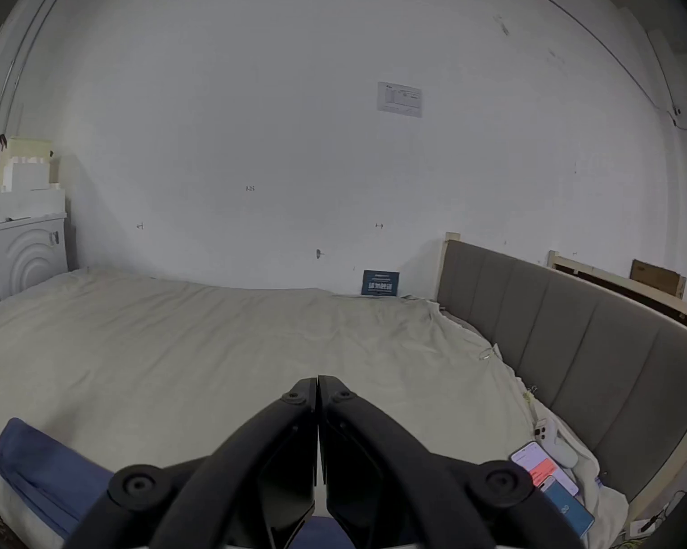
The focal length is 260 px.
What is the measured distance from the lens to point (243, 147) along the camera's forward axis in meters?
1.030

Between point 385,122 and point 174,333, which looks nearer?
point 174,333

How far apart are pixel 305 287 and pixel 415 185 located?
71.9cm

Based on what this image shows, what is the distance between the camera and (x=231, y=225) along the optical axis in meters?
1.117

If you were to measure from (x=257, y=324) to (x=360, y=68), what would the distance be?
4.045 feet

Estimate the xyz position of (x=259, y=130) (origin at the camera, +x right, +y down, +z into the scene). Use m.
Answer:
(-0.379, -0.672, 1.016)

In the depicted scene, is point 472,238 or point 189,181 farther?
point 472,238

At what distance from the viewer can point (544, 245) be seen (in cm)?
127.3

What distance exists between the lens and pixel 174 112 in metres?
0.935

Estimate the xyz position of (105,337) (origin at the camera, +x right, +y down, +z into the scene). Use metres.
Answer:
(-0.675, 0.187, 0.500)

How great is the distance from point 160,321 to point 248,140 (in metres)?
0.870

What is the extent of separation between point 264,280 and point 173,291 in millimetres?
432

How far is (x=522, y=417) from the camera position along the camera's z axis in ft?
1.365

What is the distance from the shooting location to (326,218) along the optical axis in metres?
1.150

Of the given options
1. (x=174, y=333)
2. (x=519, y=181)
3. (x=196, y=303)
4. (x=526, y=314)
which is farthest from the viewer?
(x=519, y=181)

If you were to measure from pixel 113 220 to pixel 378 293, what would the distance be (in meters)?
1.550

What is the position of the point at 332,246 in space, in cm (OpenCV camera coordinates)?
(-4.9, -12.9, 118.4)

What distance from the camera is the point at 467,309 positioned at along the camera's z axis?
87.1cm

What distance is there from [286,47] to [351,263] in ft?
3.767

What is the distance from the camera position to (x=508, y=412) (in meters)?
0.438

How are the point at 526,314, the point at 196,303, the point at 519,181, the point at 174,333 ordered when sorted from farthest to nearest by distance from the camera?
the point at 519,181 > the point at 196,303 > the point at 174,333 > the point at 526,314

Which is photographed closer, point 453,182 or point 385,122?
point 385,122

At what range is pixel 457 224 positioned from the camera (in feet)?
3.953
